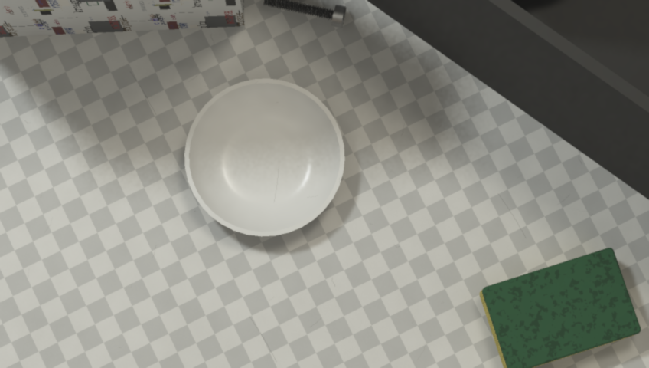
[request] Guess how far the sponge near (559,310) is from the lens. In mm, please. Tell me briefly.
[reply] About 1081 mm.
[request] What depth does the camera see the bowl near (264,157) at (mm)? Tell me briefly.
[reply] Estimated at 1118 mm.
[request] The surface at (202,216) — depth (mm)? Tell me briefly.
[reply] Roughly 1116 mm.
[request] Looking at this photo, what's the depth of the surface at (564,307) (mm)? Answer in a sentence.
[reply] That's 1081 mm.
